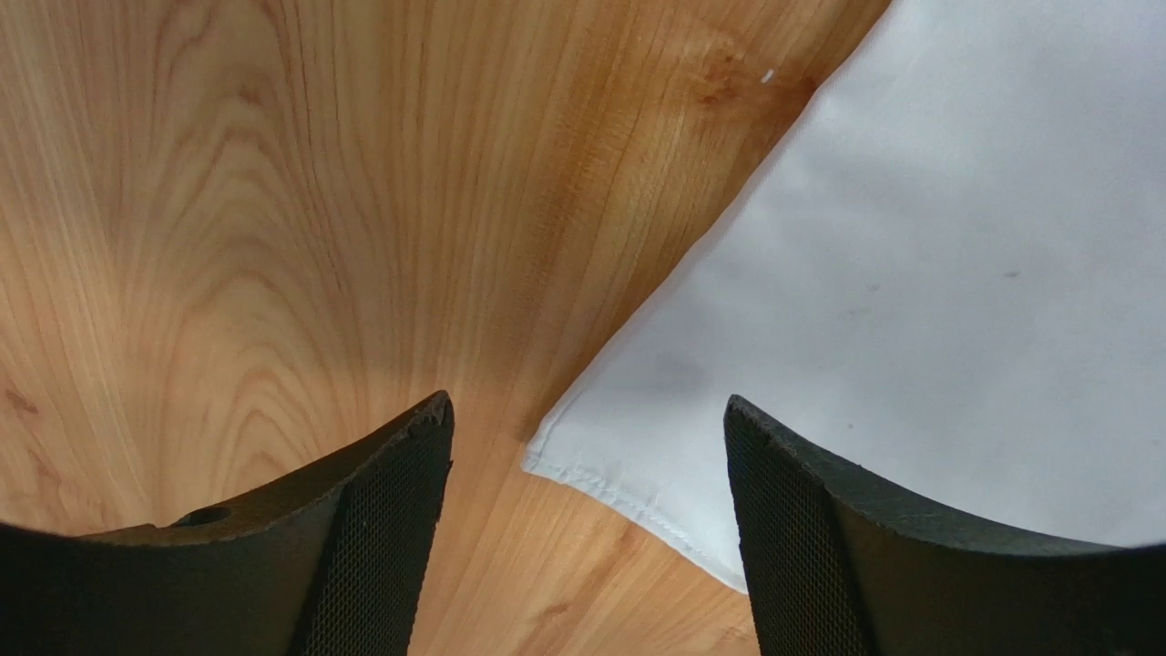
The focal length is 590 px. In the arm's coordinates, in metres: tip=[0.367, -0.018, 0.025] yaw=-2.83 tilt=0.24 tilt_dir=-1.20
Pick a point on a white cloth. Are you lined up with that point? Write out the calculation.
White cloth: at (916, 292)
Where the gripper would land: (589, 365)
Error right in the picture ~ 0.083 m
Error up in the picture ~ 0.024 m
Picture right, in the arm's axes = (cos(yaw), sin(yaw)) = (cos(-2.83), sin(-2.83)) = (-0.952, -0.307)
Picture up, in the arm's axes = (-sin(yaw), cos(yaw)) = (0.307, -0.952)
Move = error right * picture right + error up * picture up = 0.083 * (-0.952, -0.307) + 0.024 * (0.307, -0.952) = (-0.072, -0.048) m
New position = tip + move = (0.367, -0.018) + (-0.072, -0.048) = (0.295, -0.066) m
Length of the move = sqrt((-0.072)**2 + (-0.048)**2) = 0.087 m
Lined up (within 0.02 m)? 0.087 >= 0.02, so no
